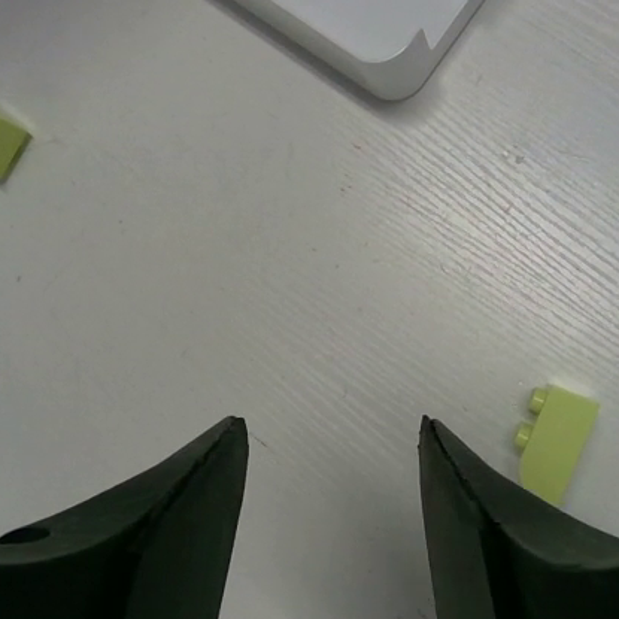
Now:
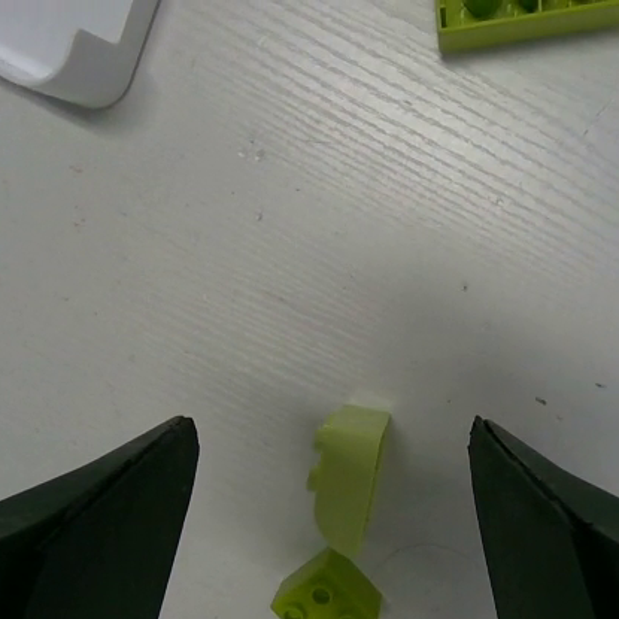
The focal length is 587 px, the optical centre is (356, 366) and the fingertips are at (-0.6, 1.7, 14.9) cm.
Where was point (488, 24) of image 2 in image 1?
out of view
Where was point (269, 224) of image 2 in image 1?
[513, 216]
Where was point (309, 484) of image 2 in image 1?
[514, 450]
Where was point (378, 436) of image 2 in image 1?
[585, 420]
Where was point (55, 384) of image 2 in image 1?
[282, 322]
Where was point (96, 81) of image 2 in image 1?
[403, 76]
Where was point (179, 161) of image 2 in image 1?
[447, 153]
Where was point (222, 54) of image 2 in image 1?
[507, 75]
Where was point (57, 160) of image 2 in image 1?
[340, 136]
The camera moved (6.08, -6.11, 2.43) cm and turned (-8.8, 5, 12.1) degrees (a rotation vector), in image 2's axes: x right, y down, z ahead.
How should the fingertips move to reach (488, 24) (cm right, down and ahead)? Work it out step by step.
In image 1: out of view, so can't triangulate
Depth by eye ≈ 17.8 cm
Right of the camera = (x − centre x) × depth / focal length = (488 − 356) × 17.8 / 587 = 4.0 cm
Down from the camera = (y − centre y) × depth / focal length = (24 − 366) × 17.8 / 587 = -10.4 cm
Offset = (right, down, depth) − fingertips = (4.0, -10.4, 17.8) − (-0.6, 1.7, 14.9) = (4.6, -12.1, 2.9) cm
Would closing now pinch that exact spot? no
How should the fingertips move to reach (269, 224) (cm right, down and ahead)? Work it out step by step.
In image 1: (513, 216)
Lens distortion: small
With the camera's turn undone = (513, 216) rotated by (8.8, -5, -12.1) degrees = (421, 93)
Disparity in x = 421 − 269 = 152 px
Pixels from centre = 421 − 356 = 65 px
Depth = (focal length × move right − pixels from centre × move ahead) / disparity = (587 × 6.08 − 65 × 2.43) / 152 = (3568.96 − 157.95) / 152 = 3411.01 / 152 = 22.4 cm
Right of the camera = (x − centre x) × depth / focal length = (269 − 356) × 22.4 / 587 = -3.3 cm
Down from the camera = (y − centre y) × depth / focal length = (224 − 366) × 22.4 / 587 = -5.4 cm
Offset = (right, down, depth) − fingertips = (-3.3, -5.4, 22.4) − (-0.6, 1.7, 14.9) = (-2.7, -7.1, 7.5) cm
Would closing now pinch that exact spot? no
